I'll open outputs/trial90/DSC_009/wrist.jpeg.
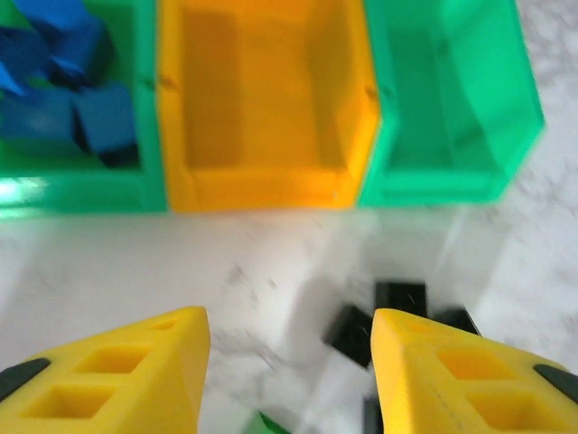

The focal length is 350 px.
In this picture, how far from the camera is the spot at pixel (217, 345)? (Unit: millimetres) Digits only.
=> 234
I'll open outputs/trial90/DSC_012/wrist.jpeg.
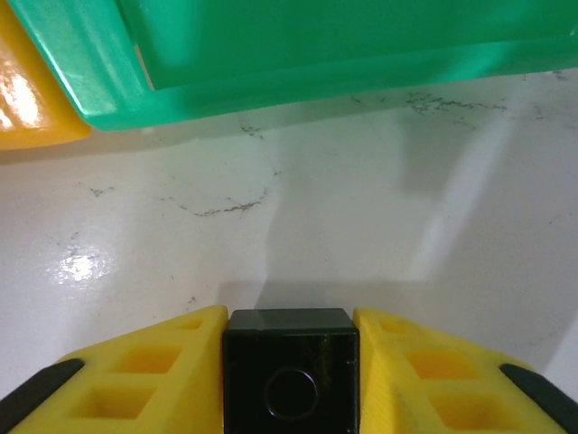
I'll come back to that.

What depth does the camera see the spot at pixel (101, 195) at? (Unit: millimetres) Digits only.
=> 103
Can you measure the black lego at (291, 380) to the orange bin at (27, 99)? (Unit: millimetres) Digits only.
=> 78
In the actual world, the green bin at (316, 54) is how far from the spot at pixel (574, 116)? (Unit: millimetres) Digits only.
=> 92
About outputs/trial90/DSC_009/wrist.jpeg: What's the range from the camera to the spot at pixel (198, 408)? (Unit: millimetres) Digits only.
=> 89
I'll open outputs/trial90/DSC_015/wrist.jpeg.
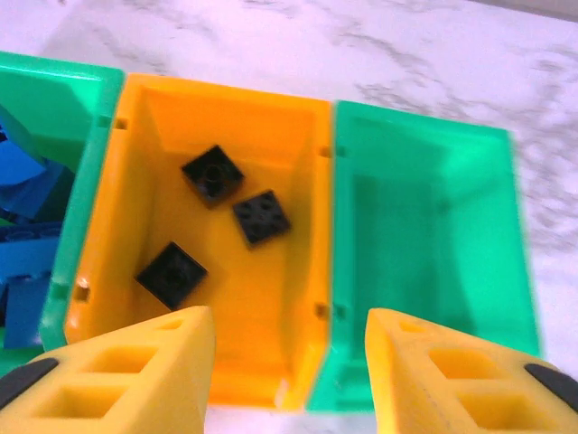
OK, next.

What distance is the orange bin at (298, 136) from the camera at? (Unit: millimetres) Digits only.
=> 234
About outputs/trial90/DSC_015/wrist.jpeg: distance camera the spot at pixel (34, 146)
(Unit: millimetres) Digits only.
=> 211
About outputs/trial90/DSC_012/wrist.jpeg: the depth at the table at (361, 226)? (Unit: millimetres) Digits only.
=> 105
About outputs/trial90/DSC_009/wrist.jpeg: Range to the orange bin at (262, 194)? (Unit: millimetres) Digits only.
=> 223
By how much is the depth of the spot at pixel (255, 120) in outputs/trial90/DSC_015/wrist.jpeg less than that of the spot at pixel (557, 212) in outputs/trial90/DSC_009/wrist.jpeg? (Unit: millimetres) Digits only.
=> 101
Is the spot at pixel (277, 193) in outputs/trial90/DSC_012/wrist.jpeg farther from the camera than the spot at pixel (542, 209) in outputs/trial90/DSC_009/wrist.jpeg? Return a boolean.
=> False
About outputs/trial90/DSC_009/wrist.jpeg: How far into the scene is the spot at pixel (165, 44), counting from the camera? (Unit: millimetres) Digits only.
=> 182
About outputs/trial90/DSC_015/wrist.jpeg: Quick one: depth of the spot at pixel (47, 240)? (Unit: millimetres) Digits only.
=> 199
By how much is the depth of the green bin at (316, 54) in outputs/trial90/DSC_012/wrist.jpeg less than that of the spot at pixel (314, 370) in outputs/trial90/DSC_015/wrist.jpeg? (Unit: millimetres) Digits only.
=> 115
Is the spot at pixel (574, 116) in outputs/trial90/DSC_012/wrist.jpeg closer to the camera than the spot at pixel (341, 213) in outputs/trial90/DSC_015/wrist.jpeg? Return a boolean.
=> True
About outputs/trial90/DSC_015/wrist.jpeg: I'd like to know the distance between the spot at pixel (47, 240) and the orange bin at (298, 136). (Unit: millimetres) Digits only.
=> 162
